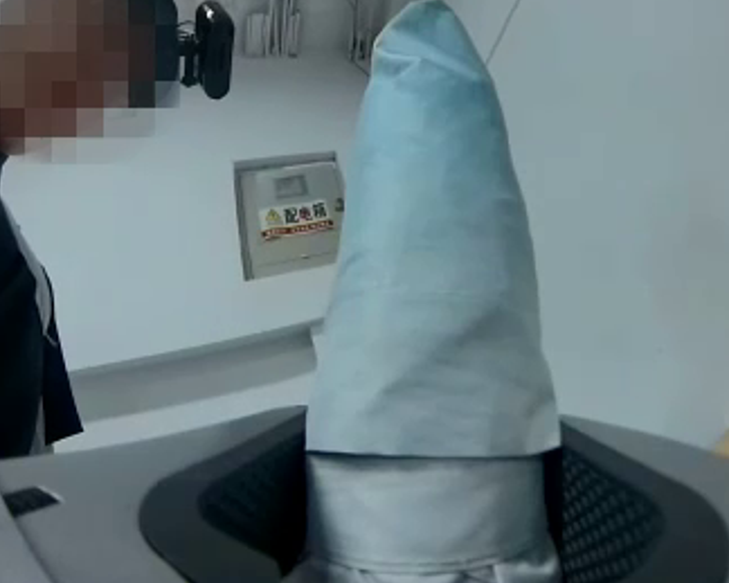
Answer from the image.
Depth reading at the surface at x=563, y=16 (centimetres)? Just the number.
66.7
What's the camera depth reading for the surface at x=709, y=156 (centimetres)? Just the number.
45.0
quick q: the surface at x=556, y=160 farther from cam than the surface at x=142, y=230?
no
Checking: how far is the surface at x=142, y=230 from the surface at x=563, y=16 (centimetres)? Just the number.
162.1
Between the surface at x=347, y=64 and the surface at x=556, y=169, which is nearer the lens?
surface at x=556, y=169
